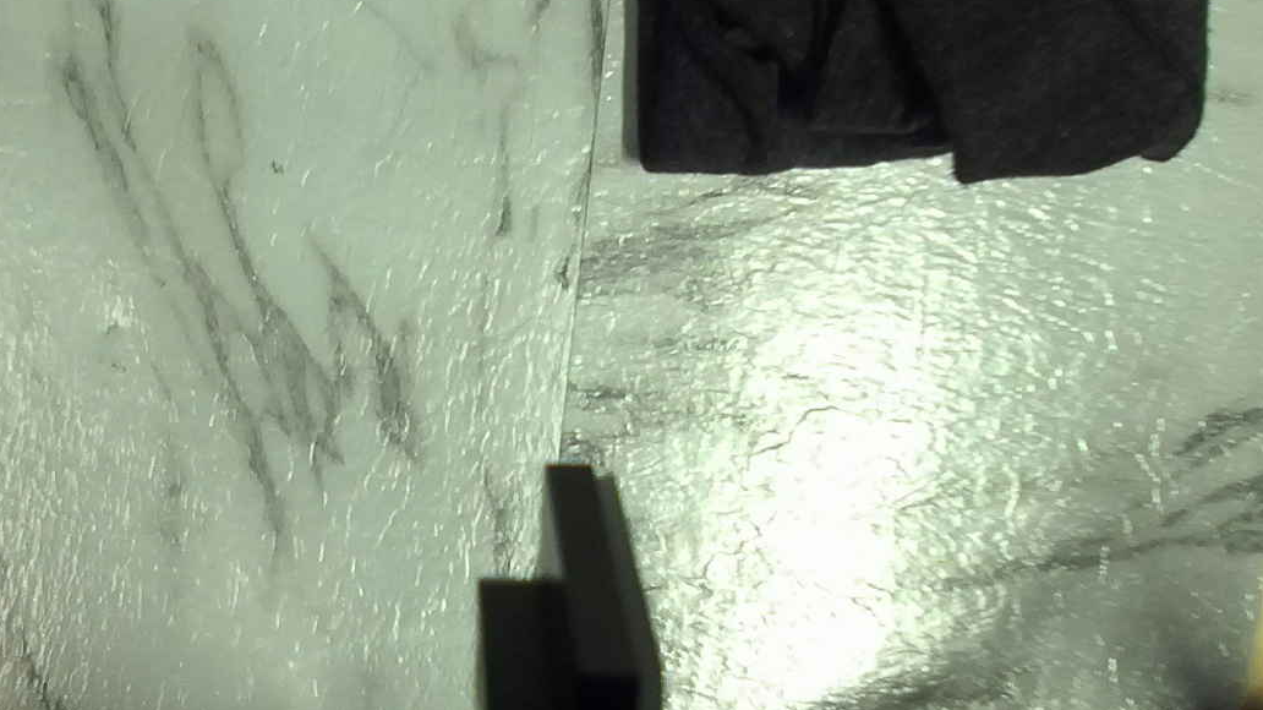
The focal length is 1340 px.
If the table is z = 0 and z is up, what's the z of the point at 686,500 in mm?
It's 0mm up.

